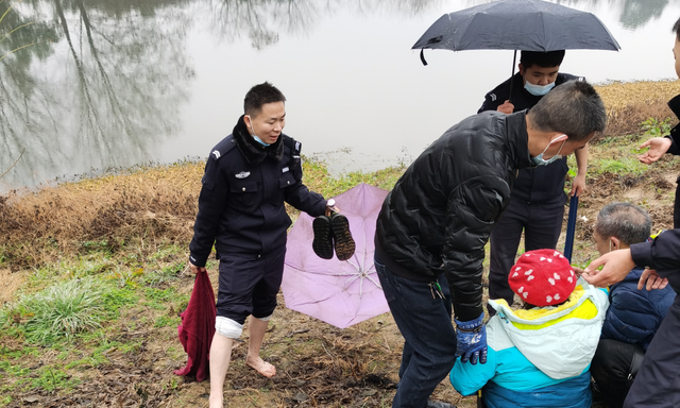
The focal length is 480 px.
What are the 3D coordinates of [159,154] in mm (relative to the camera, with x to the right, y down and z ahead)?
(-3963, -1087, 10641)

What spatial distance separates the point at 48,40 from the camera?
513 inches

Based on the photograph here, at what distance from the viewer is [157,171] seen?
9258 mm

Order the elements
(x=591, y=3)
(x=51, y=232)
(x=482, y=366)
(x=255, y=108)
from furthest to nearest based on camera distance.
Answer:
(x=591, y=3) > (x=51, y=232) > (x=255, y=108) > (x=482, y=366)

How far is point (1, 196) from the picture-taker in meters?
6.32

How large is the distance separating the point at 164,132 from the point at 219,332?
386 inches

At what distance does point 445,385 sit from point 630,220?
1.49 m

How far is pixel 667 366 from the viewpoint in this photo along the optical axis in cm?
179

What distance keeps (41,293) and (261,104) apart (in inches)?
110

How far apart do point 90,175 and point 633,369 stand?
9.92 metres

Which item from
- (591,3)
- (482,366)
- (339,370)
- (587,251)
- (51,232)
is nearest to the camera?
(482,366)

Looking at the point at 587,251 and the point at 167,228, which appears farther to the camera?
the point at 167,228

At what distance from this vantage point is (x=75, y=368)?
3.30 m

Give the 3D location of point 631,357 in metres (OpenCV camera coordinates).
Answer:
(1.40, 0.74, 2.32)

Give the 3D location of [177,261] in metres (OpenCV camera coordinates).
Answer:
(-1.63, 0.58, 4.87)

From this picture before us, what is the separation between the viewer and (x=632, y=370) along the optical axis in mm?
2322

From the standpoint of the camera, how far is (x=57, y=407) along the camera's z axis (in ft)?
9.50

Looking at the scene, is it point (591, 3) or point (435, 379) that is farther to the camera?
point (591, 3)

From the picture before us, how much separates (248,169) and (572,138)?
1.64 metres

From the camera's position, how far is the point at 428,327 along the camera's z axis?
7.32 ft

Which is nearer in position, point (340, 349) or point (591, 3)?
point (340, 349)

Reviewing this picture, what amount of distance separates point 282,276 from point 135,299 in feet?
5.97

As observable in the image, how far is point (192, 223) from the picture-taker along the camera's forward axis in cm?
573
